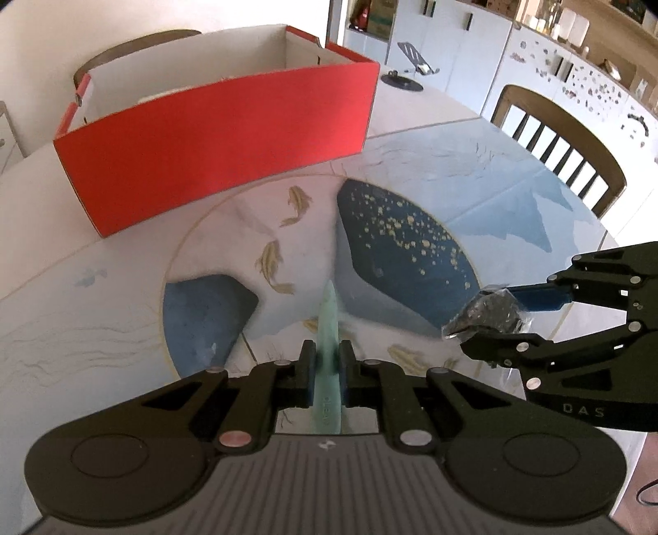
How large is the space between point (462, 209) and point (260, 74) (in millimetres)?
222

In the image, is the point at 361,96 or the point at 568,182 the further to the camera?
the point at 568,182

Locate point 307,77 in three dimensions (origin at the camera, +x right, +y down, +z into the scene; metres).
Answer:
(-0.014, -0.156, 0.206)

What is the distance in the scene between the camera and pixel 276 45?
33.2 centimetres

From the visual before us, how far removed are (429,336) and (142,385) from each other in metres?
0.19

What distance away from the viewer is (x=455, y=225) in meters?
0.27

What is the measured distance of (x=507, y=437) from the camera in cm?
5.4

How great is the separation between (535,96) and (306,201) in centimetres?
80.7

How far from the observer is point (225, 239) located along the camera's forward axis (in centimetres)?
23.2

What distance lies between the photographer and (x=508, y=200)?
30.5 centimetres

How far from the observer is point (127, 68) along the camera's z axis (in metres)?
0.25

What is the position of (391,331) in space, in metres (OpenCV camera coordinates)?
(0.044, 0.037, 0.201)

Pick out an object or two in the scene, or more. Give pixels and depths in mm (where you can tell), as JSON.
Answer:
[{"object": "pale green stick", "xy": [328, 354], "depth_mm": 133}, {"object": "painted table", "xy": [103, 313], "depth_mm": 183}, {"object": "red box", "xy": [218, 152], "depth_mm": 225}, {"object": "chair", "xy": [573, 132]}]

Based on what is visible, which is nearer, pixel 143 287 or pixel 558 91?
pixel 143 287

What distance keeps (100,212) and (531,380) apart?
30.7 centimetres

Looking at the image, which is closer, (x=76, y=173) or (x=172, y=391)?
(x=172, y=391)

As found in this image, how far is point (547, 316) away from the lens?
0.22m

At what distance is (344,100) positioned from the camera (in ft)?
0.80
